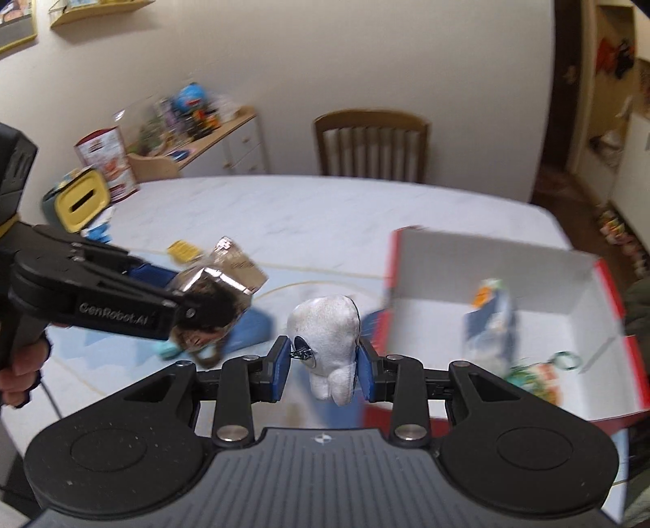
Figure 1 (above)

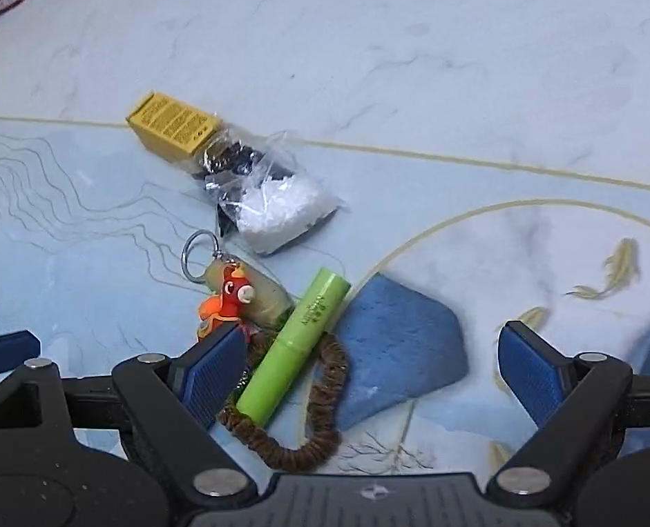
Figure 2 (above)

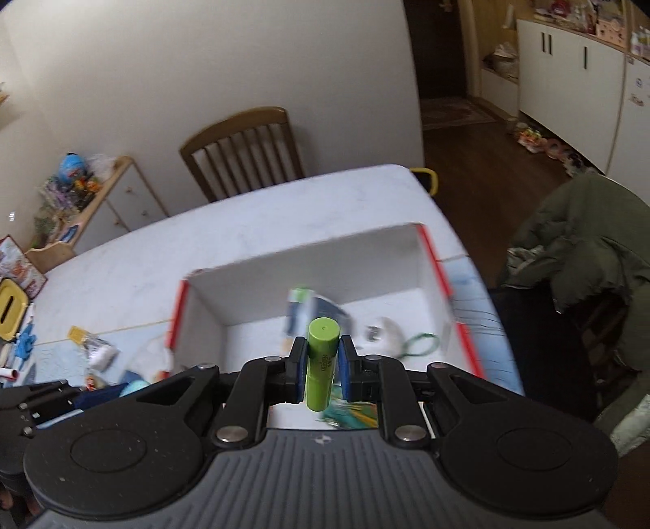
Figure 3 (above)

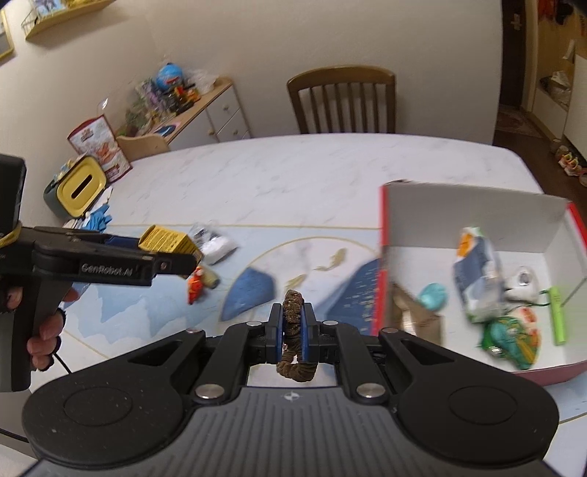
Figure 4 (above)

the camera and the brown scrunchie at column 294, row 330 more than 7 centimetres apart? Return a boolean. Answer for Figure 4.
true
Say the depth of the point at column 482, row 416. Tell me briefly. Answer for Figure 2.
The point at column 482, row 416 sits about 22.1 centimetres away.
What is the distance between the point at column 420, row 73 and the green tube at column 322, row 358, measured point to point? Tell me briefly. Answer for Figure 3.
About 291.4 centimetres apart.
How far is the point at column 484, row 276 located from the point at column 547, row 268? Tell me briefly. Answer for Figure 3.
Approximately 67.8 centimetres.
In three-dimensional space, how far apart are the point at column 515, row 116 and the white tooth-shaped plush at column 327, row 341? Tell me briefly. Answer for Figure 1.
The distance is about 130.5 centimetres.
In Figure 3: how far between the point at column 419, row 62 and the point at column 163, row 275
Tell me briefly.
About 272.9 centimetres, straight-line.
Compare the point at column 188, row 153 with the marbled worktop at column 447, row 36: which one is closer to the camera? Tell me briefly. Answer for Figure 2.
the point at column 188, row 153
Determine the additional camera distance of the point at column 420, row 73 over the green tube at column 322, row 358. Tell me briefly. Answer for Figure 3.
Just about 209.3 centimetres.
